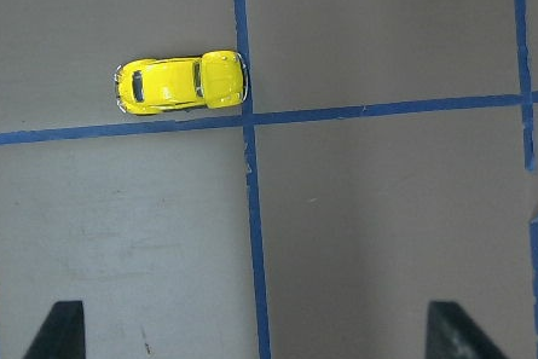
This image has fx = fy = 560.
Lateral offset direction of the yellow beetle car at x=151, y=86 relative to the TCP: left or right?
left
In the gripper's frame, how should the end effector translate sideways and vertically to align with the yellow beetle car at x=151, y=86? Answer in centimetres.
left: 6.0, up: 4.6
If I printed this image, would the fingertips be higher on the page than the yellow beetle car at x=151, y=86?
no
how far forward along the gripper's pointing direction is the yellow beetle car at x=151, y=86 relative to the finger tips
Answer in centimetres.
30.0
